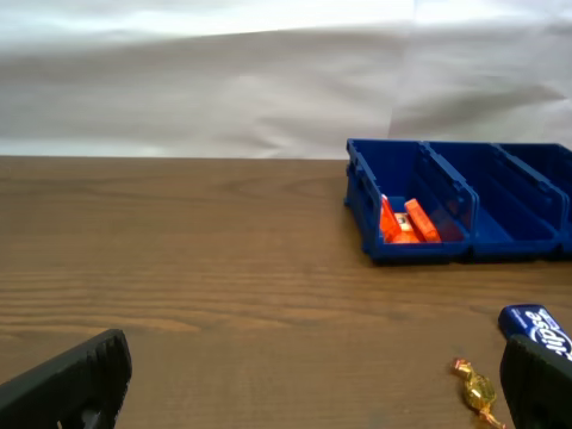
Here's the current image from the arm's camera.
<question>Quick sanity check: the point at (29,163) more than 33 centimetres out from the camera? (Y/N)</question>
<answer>Y</answer>
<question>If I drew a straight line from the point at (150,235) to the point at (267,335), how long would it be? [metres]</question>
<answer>0.194 metres</answer>
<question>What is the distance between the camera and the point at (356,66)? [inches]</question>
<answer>21.9 inches</answer>
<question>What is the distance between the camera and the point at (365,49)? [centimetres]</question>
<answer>54.4 centimetres</answer>
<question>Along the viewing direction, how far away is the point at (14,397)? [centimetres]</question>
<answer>6.9 centimetres</answer>
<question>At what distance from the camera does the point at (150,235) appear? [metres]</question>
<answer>0.437 metres</answer>
